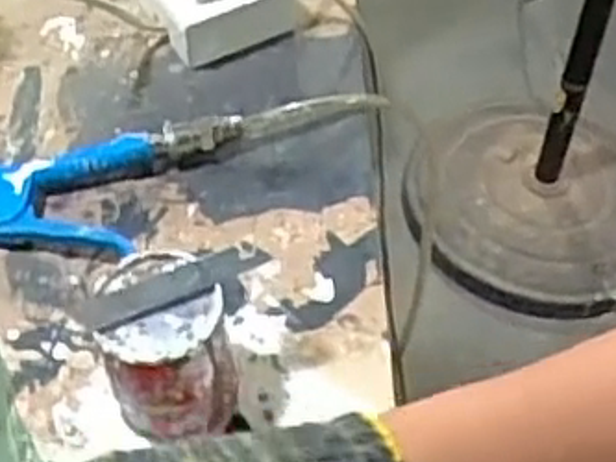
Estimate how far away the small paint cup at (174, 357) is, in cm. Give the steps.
Endpoints: (164, 250), (164, 442)
Real span ≈ 9.7 cm
Span in pixels = 442 − 250 = 192 px
Focal length ≈ 1110 px
Distance = focal length × real span / span in pixels = 1110 × 9.7 / 192 = 56.1 cm
